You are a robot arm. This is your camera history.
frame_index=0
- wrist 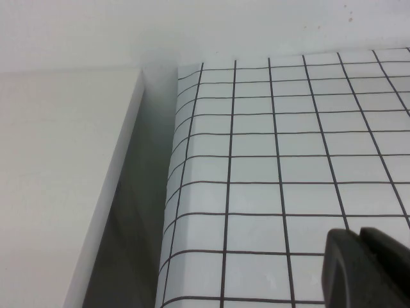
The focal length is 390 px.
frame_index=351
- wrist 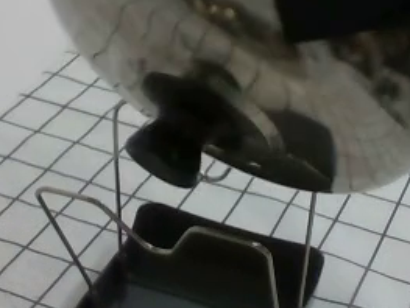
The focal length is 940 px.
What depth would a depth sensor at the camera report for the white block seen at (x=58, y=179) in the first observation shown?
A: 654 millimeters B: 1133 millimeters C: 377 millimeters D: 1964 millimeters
C
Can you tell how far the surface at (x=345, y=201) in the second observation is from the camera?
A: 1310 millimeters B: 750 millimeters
B
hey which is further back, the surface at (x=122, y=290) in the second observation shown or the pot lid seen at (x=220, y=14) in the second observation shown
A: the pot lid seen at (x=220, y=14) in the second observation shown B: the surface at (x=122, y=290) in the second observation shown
B
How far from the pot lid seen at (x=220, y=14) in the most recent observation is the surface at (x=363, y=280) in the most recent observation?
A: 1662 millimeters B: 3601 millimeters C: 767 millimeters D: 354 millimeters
D
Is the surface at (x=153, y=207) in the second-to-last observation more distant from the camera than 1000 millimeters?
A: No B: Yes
A
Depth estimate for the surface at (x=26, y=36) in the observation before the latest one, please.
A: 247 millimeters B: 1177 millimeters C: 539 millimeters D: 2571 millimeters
C
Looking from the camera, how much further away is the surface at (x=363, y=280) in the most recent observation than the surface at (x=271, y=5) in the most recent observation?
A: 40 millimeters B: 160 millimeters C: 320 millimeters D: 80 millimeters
C
